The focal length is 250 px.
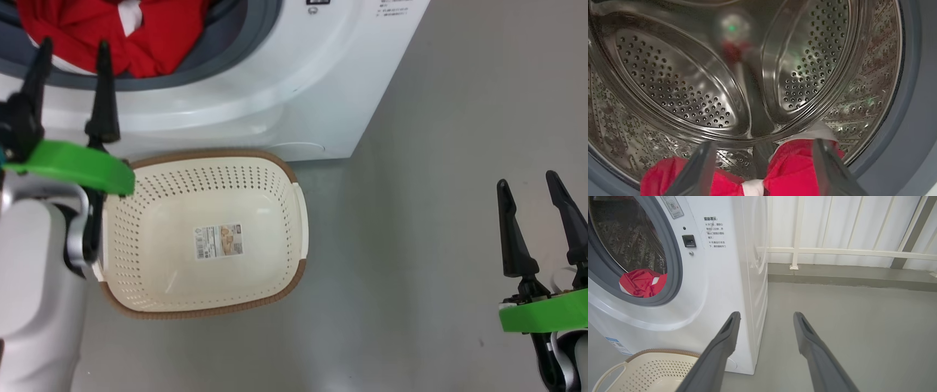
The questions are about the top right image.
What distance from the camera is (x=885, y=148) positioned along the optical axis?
0.23 m

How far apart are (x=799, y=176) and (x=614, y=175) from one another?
0.18 metres

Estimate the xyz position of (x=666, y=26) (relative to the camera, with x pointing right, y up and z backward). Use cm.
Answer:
(-16.8, 12.6, -45.6)

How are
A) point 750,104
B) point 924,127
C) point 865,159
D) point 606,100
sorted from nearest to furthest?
point 924,127 < point 865,159 < point 606,100 < point 750,104

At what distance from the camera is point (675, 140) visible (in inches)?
19.95

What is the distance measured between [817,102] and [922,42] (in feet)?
1.24

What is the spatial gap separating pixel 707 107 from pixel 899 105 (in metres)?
0.39

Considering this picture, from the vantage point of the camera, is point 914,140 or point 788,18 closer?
point 914,140

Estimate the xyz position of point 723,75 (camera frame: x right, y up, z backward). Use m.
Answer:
(-0.076, 0.043, -0.497)

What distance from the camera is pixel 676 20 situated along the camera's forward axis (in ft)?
1.49

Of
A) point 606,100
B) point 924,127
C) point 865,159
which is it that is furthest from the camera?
point 606,100

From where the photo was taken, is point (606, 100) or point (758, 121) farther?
point (758, 121)

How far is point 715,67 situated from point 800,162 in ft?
0.95

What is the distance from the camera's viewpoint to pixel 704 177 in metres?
0.09

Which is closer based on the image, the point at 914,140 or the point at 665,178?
the point at 914,140

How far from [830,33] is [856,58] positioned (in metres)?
0.07

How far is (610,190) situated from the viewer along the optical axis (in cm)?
21.7

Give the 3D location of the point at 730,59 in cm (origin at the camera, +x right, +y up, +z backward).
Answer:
(-6.0, 7.1, -48.6)

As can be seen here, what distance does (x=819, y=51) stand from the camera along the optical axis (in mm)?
499

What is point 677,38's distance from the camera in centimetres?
46.6

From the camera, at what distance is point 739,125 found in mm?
552

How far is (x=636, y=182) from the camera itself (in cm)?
25.0

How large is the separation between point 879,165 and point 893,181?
0.076 ft
